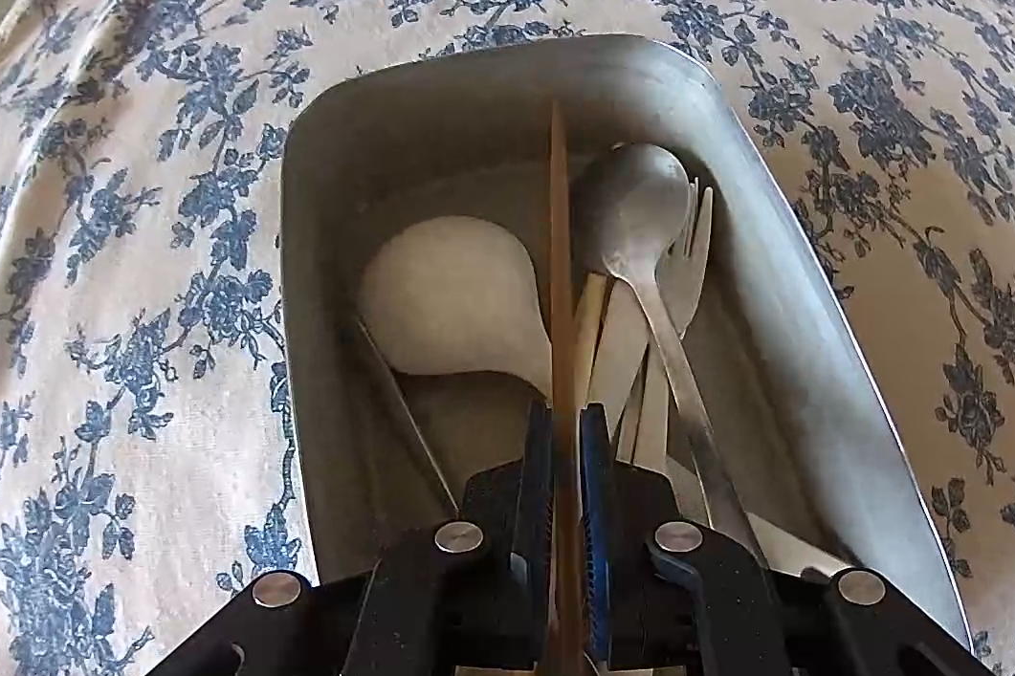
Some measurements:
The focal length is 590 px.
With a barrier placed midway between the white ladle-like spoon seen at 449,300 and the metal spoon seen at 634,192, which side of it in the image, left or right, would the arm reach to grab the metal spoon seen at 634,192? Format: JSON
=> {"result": "right"}
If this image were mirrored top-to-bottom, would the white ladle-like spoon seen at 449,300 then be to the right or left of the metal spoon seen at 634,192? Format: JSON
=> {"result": "left"}
